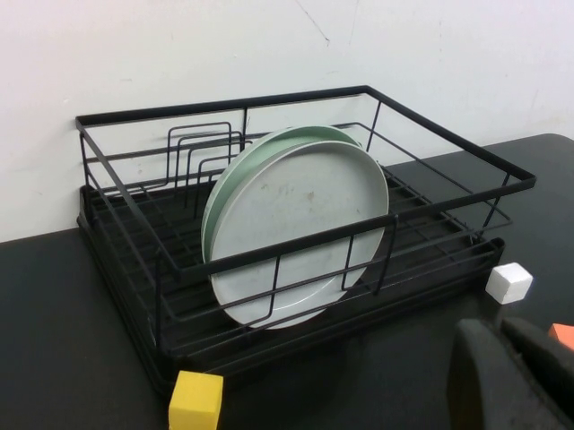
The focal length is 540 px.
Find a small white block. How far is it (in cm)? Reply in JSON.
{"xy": [508, 282], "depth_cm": 59.2}
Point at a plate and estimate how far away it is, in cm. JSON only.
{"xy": [316, 187], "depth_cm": 49.5}
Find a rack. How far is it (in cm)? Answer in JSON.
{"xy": [148, 176], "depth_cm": 69.6}
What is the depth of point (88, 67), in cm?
57.6
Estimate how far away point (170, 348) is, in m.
0.46
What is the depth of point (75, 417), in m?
0.44
